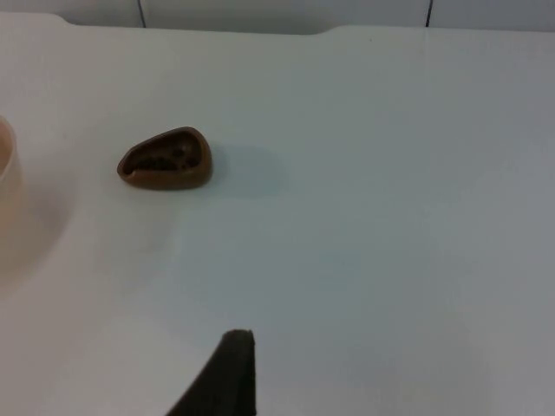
### I want to know how far pixel (512, 150) is from the camera. No need to be exact.
About 55 cm.

### Straight-line distance, pixel (280, 347) to the cup near (166, 159)? No need to be exact.
That's roughly 23 cm.

### Which is nearer in depth, pixel (280, 347) or the cup near (166, 159)?
pixel (280, 347)

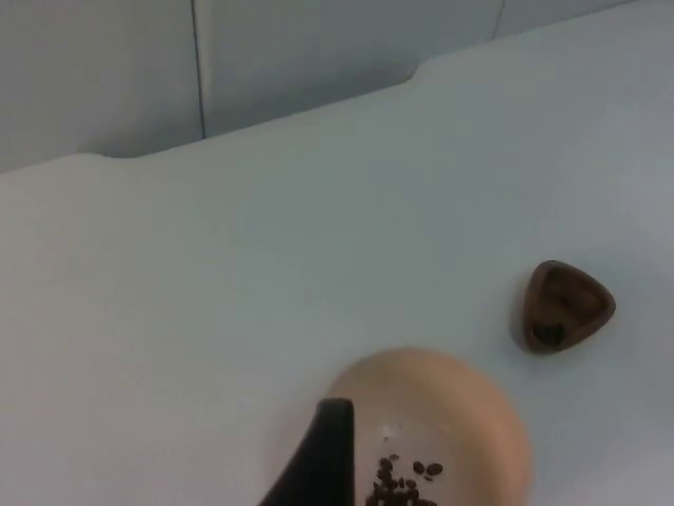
### I want to know how far the cup near (563, 306) is from the camera. No need to be exact.
About 59 cm.

### Straight-line distance, the beans near (400, 486) to the cup near (563, 306)? No need to be exact.
That's roughly 23 cm.

### Which is nearer in depth, the bowl near (474, 412) or pixel (234, 183)?
the bowl near (474, 412)

